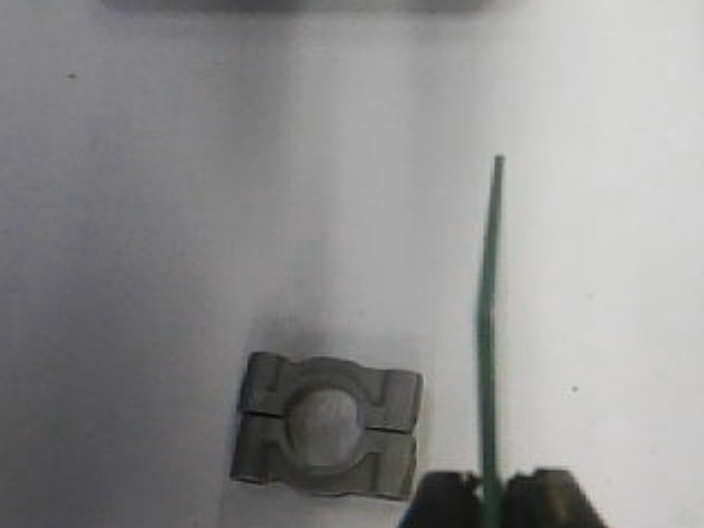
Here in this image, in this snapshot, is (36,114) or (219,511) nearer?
(219,511)

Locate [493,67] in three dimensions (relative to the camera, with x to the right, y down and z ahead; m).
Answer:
(0.048, -0.067, 0.371)

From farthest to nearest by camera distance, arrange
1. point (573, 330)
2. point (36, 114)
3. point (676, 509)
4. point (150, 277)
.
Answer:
1. point (36, 114)
2. point (150, 277)
3. point (573, 330)
4. point (676, 509)

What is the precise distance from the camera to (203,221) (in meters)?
0.364

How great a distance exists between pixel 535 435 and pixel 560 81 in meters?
0.122

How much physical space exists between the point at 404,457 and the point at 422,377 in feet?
0.098

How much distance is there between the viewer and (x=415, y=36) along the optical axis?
379 mm

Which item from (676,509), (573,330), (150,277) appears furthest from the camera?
(150,277)

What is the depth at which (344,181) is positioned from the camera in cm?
36.3

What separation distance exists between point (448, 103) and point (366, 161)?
1.36 inches

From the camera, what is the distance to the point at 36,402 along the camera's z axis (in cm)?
34.8

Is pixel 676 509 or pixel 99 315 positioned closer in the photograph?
pixel 676 509

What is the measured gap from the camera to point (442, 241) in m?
0.351

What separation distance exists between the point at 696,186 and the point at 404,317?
0.105 meters

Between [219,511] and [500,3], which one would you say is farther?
[500,3]

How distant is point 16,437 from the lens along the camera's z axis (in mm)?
345

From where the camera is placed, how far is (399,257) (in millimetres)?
351

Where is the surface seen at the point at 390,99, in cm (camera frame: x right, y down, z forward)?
(1.3, -5.6, 37.2)

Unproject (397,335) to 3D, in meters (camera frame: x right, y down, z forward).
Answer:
(0.014, 0.022, 0.341)

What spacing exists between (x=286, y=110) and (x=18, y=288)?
0.335ft

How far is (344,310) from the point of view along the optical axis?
1.137 feet

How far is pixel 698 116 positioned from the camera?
0.355 metres
